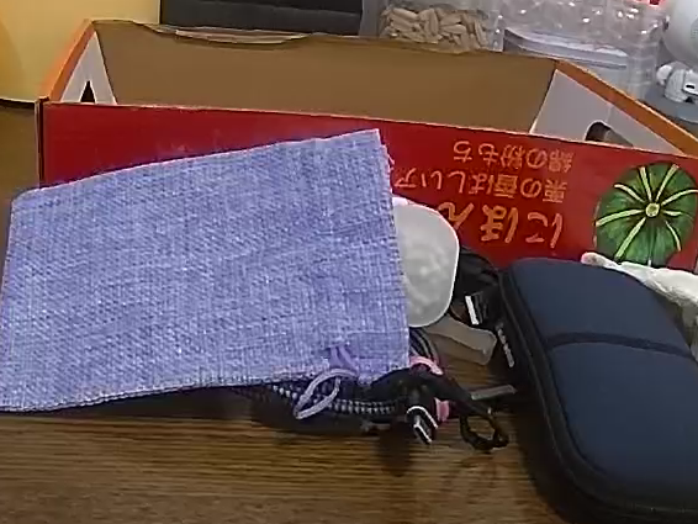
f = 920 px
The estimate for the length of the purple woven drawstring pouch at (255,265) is 14 centimeters.
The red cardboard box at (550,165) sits 40 centimeters from the camera.
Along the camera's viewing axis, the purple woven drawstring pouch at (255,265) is 31 centimeters out.
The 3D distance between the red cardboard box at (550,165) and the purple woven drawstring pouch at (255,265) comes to 18 centimeters.
